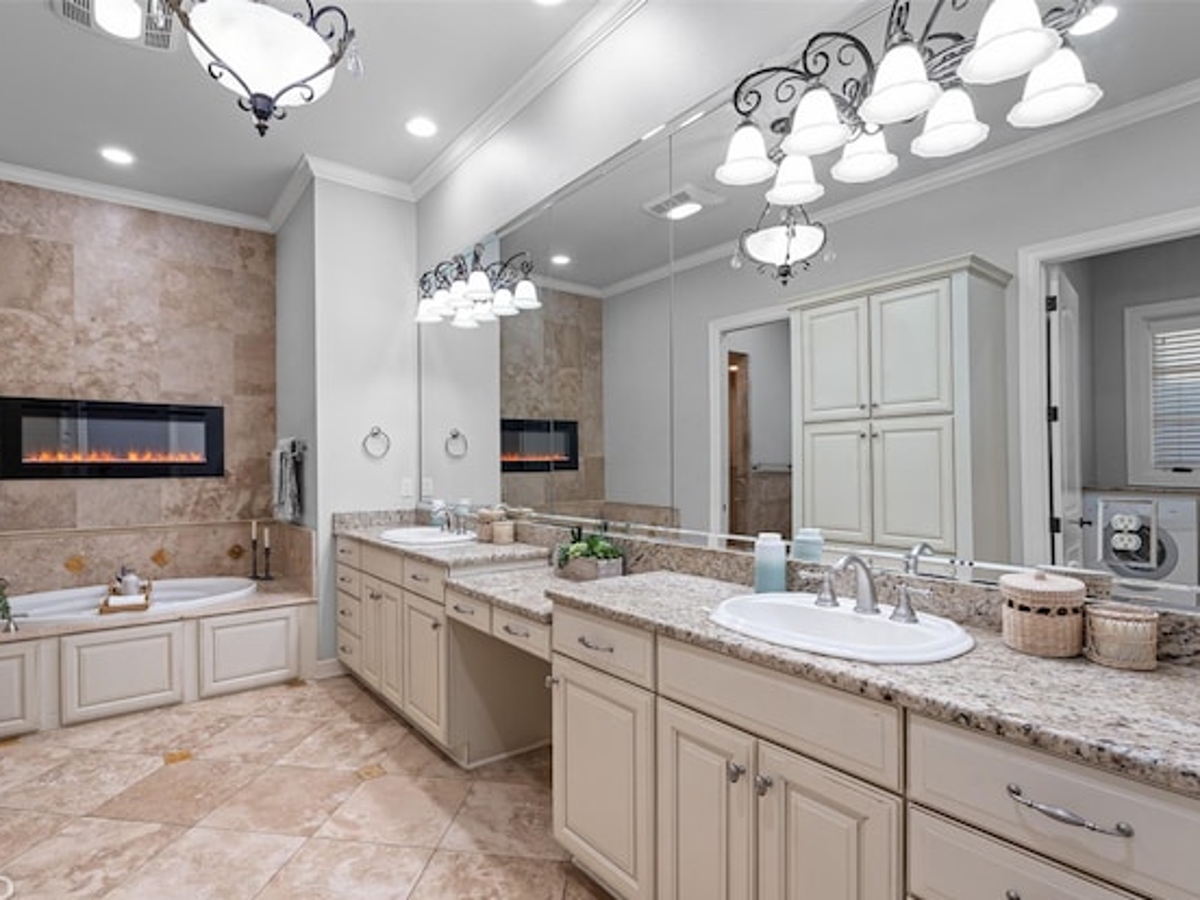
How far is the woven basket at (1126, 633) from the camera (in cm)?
117.0
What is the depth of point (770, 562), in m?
1.832
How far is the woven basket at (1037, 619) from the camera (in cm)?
125.0
